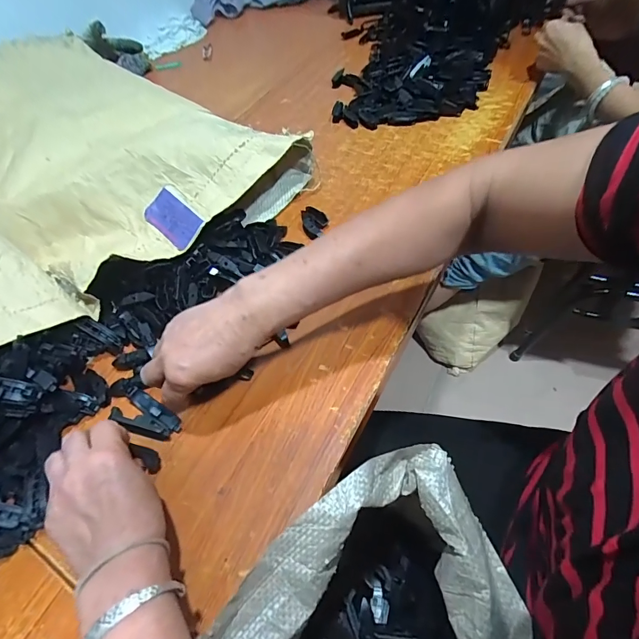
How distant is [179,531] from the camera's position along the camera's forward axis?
13.66 inches

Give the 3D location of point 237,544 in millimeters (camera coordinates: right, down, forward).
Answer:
(-71, 196, 339)

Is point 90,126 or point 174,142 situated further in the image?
point 90,126

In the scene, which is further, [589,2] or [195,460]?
[589,2]

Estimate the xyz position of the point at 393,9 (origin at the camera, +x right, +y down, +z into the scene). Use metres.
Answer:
(0.180, -0.757, 0.950)

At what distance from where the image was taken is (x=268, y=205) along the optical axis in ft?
1.94

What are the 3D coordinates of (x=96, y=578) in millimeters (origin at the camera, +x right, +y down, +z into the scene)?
(-148, 172, 259)

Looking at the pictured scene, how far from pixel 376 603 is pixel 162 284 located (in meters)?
0.43

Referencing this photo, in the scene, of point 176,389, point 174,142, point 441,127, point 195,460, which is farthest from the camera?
point 441,127

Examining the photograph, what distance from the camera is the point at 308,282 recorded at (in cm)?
32.9

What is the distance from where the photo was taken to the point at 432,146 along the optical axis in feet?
2.03

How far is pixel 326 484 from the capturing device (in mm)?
357

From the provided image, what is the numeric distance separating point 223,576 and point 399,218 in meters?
0.33

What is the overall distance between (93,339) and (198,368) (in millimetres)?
201

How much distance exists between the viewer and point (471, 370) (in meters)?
1.01

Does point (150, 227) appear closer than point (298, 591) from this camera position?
No

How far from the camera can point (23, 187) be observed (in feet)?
1.76

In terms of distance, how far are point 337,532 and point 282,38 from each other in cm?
106.6

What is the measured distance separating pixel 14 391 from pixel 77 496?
15.8cm

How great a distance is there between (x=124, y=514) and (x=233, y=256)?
1.052ft

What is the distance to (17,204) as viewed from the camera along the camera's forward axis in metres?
0.53

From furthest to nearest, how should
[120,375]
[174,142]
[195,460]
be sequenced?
[174,142] > [120,375] > [195,460]

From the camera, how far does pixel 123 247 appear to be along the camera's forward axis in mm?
554
